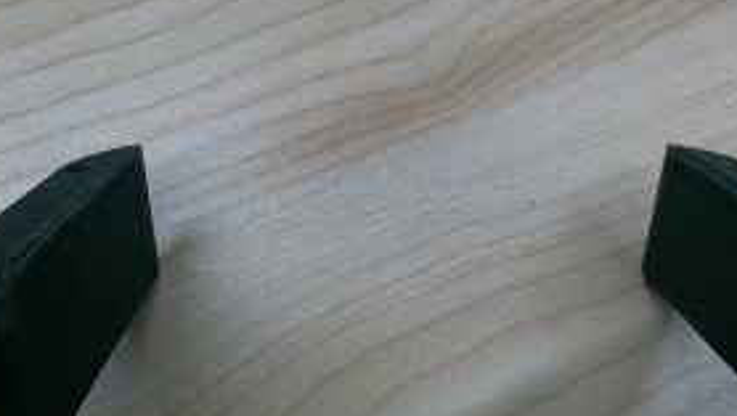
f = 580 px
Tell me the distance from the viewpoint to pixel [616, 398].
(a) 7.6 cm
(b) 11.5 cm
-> (b) 11.5 cm
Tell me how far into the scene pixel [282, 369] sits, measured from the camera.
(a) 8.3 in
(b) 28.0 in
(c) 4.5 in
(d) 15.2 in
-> (c) 4.5 in
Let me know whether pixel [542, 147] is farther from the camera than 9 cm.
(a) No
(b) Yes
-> (b) Yes
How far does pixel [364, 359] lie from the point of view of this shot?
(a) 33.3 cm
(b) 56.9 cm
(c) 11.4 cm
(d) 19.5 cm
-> (c) 11.4 cm
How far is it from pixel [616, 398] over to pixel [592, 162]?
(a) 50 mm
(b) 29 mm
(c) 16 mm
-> (a) 50 mm
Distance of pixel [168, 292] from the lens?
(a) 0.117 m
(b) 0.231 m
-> (a) 0.117 m
